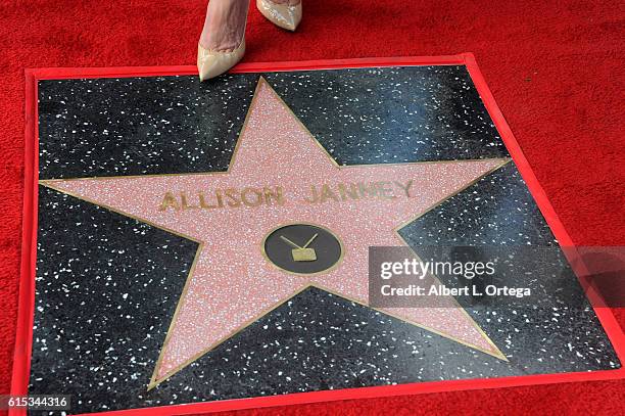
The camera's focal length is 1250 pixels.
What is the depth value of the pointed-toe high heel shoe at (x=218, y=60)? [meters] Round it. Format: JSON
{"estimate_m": 2.6}
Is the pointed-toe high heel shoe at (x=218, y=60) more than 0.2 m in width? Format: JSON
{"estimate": false}
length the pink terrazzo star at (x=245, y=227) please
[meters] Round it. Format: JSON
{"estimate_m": 0.9}
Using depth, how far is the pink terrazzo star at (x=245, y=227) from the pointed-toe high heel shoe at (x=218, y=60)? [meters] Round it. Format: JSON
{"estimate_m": 0.5}
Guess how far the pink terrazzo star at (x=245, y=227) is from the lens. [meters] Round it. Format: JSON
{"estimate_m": 2.3}
